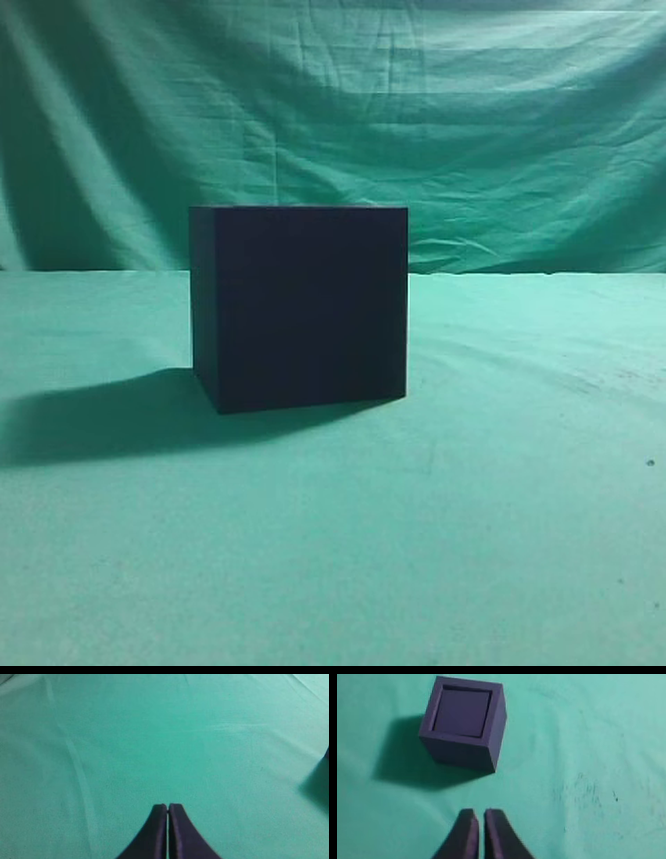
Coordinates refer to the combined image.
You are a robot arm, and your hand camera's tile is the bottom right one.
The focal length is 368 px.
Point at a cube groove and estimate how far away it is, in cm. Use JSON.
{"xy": [459, 712], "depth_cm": 41.1}
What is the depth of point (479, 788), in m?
0.45
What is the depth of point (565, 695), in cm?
49.4
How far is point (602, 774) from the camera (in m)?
0.44
